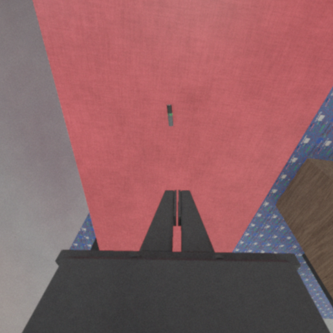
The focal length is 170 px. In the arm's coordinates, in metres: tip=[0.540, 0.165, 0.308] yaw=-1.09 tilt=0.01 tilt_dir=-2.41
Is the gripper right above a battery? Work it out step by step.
Battery: at (170, 114)
Spot straight below the gripper: (177, 97)
Gap right in the image ≈ -0.016 m
Gap up in the image ≈ -0.032 m
Image right, in the arm's axes = (cos(yaw), sin(yaw)) = (cos(-1.09), sin(-1.09)) = (0.462, -0.887)
Image up, in the arm's axes = (-sin(yaw), cos(yaw)) = (0.887, 0.462)
Move = gap right × image right + gap up × image up = -0.016 × (0.462, -0.887) + (-0.032) × (0.887, 0.462) = (-0.036, -0.001) m
Goal = tip + move = (0.540, 0.165) + (-0.036, -0.001) = (0.504, 0.164) m
Distance to move = √((-0.036)² + (-0.001)²) = 0.036 m
Lined up (within 0.02 m)? 0.036 ≥ 0.02, so no
